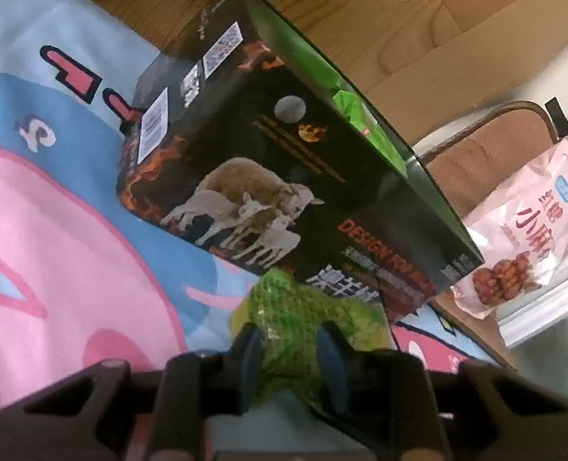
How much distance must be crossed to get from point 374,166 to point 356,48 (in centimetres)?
22.3

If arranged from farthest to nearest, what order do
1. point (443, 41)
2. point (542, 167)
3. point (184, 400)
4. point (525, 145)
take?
point (525, 145) > point (542, 167) > point (443, 41) > point (184, 400)

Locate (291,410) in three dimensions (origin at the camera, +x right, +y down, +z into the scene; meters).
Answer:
(0.003, 0.071, 0.157)

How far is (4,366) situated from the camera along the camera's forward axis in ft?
0.285

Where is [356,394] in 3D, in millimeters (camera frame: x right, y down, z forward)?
(17, 39, 94)

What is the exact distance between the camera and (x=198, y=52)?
0.164m

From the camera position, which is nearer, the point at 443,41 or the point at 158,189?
the point at 158,189

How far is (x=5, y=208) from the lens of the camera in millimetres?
112

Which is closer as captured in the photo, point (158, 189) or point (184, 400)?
point (184, 400)

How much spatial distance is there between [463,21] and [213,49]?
0.893 ft

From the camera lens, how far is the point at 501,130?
16.34 inches

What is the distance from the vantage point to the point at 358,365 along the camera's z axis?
0.103 meters

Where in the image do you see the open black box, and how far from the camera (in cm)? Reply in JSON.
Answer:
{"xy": [286, 163], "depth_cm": 15.7}

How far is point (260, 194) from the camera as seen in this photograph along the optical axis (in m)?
0.165

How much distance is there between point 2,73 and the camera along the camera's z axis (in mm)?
136

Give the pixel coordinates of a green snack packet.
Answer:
(309,328)

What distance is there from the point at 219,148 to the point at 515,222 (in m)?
0.376

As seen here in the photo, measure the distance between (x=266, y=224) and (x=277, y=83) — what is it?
0.064 meters

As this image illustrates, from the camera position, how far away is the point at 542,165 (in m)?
0.389
